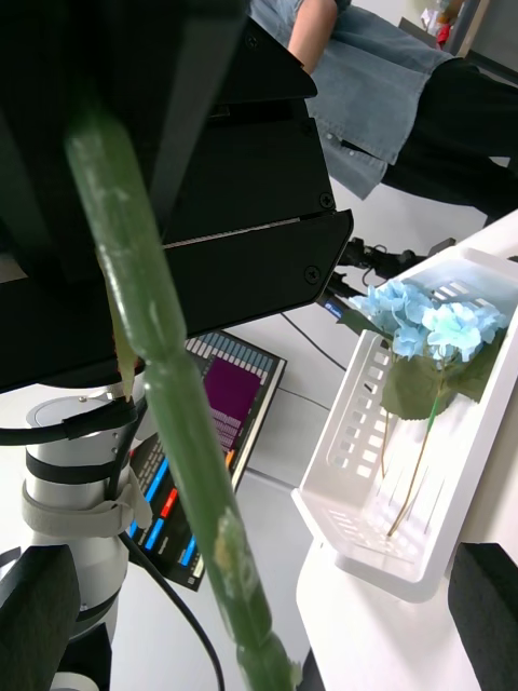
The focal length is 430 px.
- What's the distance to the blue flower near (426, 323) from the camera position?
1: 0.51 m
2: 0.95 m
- 1
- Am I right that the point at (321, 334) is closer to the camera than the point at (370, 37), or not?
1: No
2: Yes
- 1
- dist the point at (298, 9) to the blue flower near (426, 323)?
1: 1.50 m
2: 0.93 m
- 2
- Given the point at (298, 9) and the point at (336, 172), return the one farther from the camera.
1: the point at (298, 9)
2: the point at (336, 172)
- 2
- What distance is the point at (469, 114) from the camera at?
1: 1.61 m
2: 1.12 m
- 2
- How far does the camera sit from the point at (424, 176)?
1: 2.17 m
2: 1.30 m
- 2
